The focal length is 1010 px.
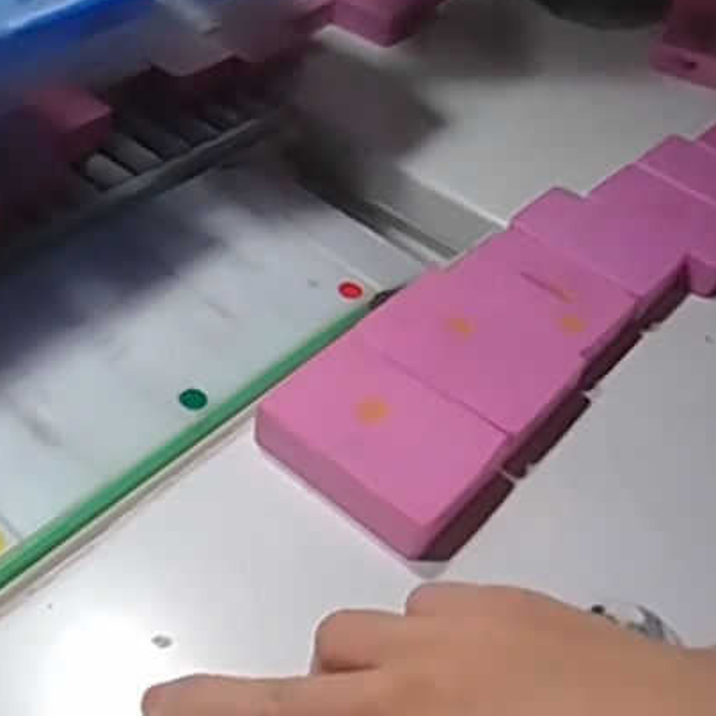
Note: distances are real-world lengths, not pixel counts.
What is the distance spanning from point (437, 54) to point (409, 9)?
0.137ft

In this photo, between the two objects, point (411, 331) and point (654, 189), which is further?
point (654, 189)

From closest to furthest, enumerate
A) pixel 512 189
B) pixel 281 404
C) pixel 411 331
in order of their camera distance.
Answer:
pixel 281 404
pixel 411 331
pixel 512 189

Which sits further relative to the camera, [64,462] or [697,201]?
[697,201]

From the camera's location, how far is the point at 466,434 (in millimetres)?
380

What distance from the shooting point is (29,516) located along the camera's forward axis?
1.108 feet

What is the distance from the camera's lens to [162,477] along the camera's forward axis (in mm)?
368

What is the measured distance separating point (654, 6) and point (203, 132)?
353 mm

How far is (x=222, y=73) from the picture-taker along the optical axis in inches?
21.84

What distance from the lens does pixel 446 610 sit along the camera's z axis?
0.263m

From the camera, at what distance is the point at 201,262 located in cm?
43.9

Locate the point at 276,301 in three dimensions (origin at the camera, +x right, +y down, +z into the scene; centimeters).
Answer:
(-3.5, -2.5, 43.3)

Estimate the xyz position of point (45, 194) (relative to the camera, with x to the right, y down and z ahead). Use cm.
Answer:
(-14.5, -7.6, 45.4)

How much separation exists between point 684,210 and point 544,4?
25.6 centimetres

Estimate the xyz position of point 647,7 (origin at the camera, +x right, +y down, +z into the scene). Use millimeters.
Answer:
(197, -240, 695)

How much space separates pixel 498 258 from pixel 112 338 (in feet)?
0.578

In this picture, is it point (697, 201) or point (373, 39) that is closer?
point (697, 201)

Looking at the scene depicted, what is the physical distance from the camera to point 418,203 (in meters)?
0.527

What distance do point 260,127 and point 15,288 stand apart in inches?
7.47

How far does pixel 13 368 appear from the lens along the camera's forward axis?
0.379 metres

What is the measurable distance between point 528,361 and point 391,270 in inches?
3.29

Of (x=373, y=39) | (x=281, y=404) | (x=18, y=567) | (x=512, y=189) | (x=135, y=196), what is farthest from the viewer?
(x=373, y=39)

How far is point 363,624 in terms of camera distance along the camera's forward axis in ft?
0.863
